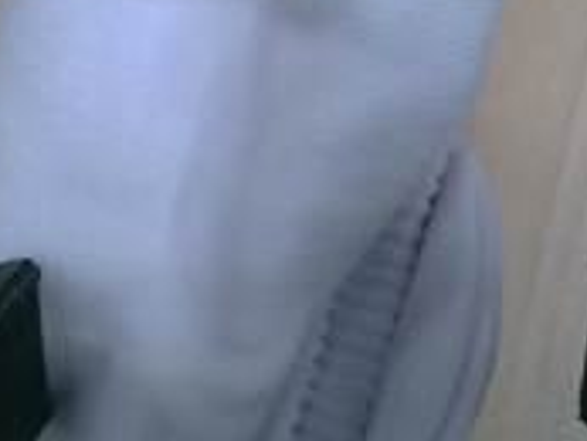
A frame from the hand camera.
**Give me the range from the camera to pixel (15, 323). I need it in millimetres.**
84 mm

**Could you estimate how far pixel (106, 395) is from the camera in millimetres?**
94 mm

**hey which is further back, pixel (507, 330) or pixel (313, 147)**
pixel (507, 330)

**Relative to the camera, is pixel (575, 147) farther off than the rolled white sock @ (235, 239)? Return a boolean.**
true

